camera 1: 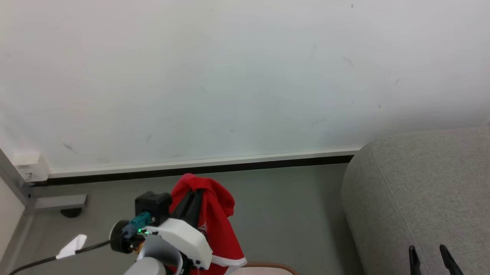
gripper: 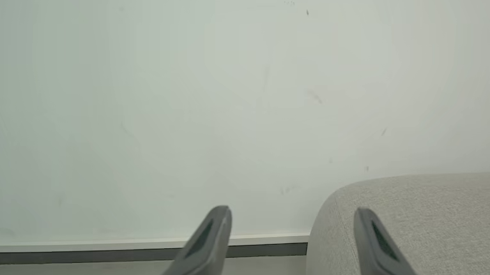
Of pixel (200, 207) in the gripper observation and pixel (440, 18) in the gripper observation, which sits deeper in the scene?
Pixel (200, 207) in the gripper observation
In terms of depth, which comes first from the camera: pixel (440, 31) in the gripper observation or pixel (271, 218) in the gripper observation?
Pixel (440, 31) in the gripper observation
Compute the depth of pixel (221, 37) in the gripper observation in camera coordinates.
681 mm
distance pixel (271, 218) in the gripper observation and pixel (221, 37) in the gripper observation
437 mm
